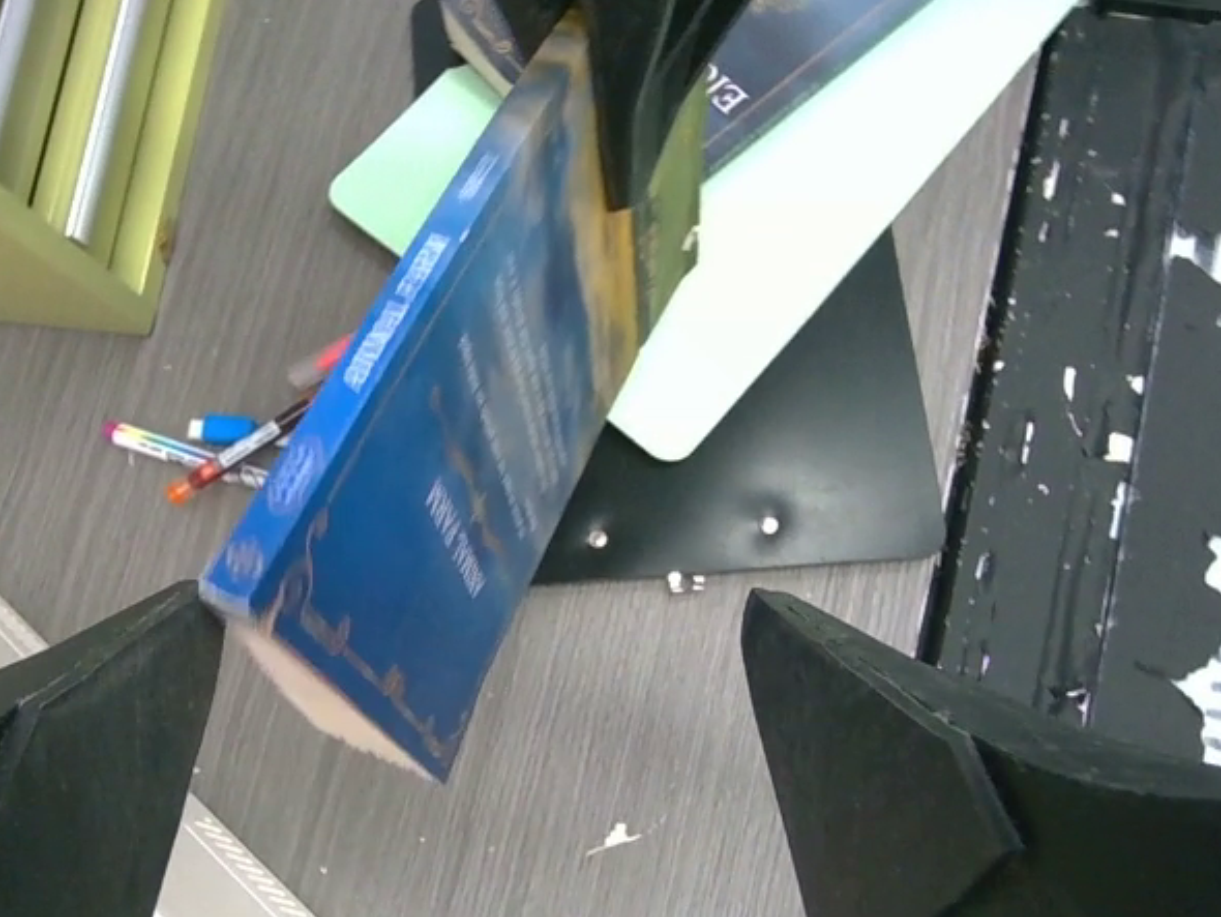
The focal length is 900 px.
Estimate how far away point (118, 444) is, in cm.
43.1
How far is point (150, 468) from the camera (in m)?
0.432
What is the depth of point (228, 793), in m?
0.398
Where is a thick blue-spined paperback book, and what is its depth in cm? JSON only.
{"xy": [375, 564], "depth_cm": 16.7}
